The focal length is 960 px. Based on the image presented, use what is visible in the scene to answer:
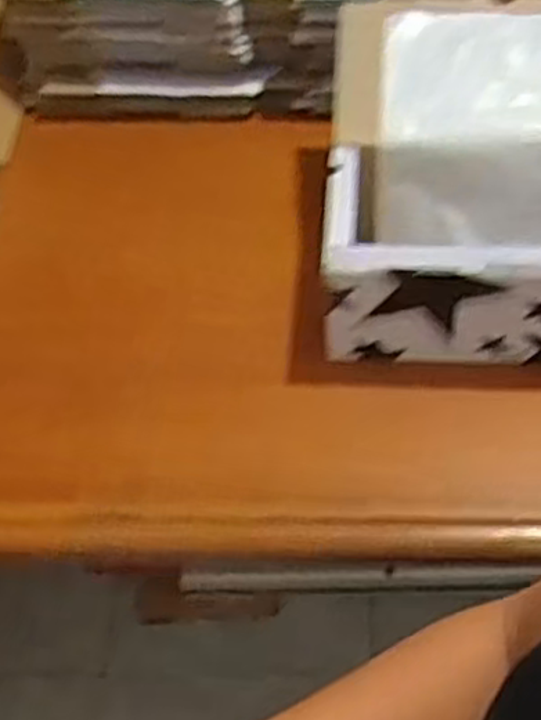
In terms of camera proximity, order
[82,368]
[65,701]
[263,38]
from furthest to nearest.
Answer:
[65,701] > [263,38] > [82,368]

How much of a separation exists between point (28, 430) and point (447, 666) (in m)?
0.453

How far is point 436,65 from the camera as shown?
2.782ft

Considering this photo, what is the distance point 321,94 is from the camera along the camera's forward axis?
100.6 cm

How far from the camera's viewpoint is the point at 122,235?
914 mm

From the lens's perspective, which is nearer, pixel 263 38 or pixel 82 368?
pixel 82 368

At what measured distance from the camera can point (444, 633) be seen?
436 mm

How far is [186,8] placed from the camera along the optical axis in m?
0.953

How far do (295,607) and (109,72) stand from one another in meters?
0.814

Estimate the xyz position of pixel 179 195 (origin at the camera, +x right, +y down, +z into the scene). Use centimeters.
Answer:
(-8.7, -15.7, 96.2)

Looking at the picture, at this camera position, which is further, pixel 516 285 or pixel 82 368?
pixel 82 368

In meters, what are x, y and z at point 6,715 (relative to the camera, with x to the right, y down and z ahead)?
(-0.385, 0.519, 1.381)

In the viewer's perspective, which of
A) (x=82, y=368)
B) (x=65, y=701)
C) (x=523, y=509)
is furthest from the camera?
(x=65, y=701)

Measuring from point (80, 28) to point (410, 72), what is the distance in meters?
0.335

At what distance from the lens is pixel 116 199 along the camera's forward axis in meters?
0.935

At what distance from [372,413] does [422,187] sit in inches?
8.00

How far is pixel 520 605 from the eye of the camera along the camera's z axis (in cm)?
42.5

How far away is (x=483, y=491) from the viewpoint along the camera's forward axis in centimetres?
70.7

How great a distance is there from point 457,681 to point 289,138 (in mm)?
713

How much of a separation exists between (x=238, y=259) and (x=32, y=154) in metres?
0.242

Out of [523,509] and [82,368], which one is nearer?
[523,509]

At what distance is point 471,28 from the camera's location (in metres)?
0.860

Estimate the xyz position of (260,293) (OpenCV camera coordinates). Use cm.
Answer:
(-0.8, -6.0, 91.1)
